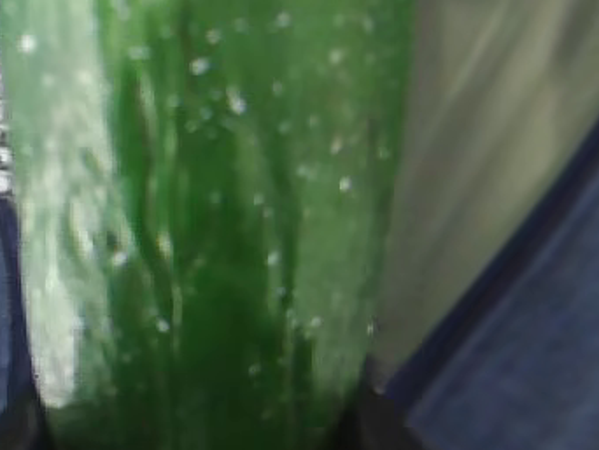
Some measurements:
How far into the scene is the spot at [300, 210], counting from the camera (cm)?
The spot at [300, 210] sits about 8.4 centimetres away.
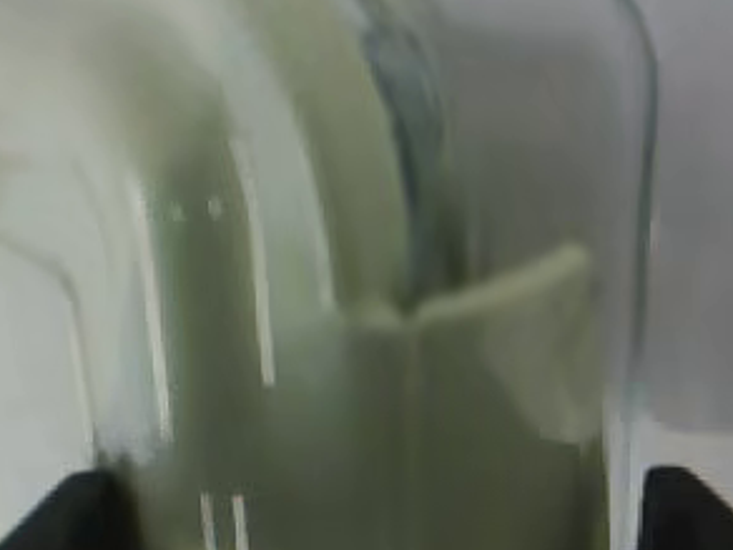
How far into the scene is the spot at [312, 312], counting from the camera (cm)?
The spot at [312, 312] sits about 9.2 centimetres away.
